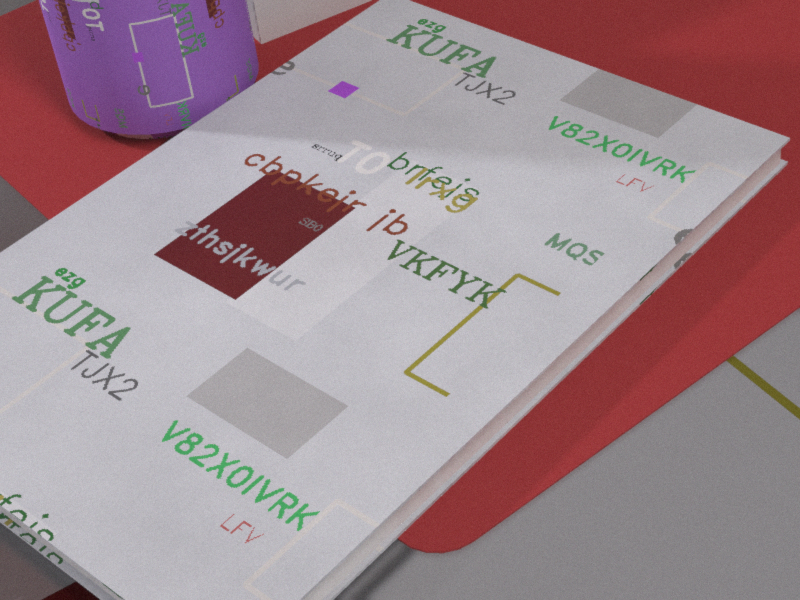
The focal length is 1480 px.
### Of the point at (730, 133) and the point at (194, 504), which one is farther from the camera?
The point at (730, 133).

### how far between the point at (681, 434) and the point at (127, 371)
Approx. 0.147 metres.

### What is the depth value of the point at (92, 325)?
Approx. 0.413 metres.

